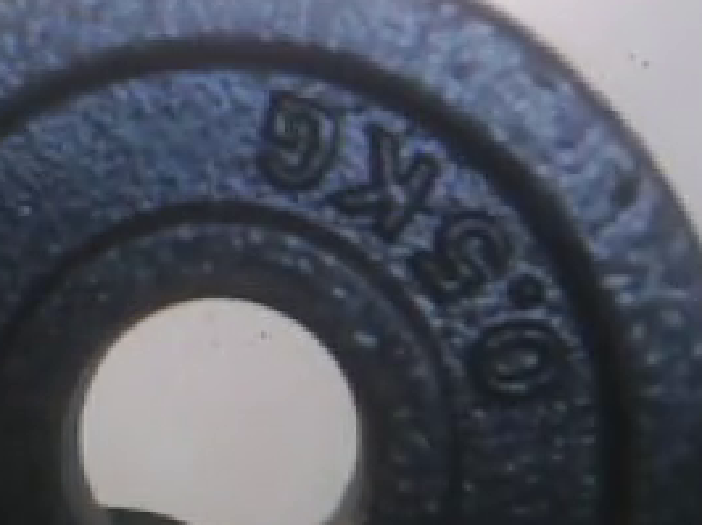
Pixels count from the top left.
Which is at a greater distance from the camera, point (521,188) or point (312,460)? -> point (312,460)
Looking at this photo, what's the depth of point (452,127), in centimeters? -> 11.3
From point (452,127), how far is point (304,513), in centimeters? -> 24.8
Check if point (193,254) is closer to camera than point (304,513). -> Yep.
